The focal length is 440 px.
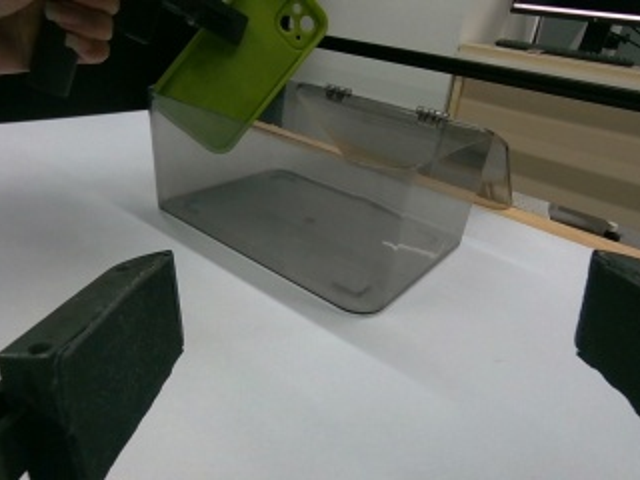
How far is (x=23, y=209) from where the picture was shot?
0.351m

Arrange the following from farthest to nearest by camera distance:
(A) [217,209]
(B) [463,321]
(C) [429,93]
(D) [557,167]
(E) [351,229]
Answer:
(C) [429,93], (D) [557,167], (A) [217,209], (B) [463,321], (E) [351,229]

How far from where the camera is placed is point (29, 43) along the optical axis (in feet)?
0.938

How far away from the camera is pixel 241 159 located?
0.946 ft

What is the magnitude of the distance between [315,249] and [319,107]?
0.709 feet

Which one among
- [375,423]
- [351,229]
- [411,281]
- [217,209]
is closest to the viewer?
[375,423]

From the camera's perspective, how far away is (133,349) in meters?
0.074

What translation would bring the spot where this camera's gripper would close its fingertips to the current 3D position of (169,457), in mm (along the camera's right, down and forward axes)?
(-76, 81, 68)

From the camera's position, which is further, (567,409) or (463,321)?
(463,321)

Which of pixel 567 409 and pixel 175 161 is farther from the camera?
pixel 175 161

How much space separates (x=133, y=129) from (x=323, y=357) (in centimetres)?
46.1

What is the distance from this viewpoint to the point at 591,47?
155.4cm

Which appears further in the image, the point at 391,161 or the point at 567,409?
the point at 391,161

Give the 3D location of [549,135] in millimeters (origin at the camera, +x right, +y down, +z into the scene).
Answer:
(720, -330, 1324)

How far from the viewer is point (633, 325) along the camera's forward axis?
0.076 m

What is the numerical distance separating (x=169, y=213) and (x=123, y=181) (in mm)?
88

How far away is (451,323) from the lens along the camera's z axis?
0.278 metres

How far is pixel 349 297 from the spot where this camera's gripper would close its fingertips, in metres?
0.162

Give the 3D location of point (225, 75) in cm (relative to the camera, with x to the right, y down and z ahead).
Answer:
(-7.6, -13.4, 35.5)

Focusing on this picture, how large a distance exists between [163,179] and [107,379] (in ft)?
1.029

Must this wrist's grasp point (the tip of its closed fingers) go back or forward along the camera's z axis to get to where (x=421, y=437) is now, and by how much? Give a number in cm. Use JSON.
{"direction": "forward", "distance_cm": 8.7}

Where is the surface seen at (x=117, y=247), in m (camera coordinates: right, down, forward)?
(-0.145, 0.005, 0.317)

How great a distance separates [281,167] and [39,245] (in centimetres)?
18.3

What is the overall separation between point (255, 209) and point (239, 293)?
57mm

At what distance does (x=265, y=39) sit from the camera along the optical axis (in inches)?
14.01

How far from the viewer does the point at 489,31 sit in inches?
59.38

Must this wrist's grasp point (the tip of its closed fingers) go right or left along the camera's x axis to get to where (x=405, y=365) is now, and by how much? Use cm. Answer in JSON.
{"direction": "right", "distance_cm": 3.3}
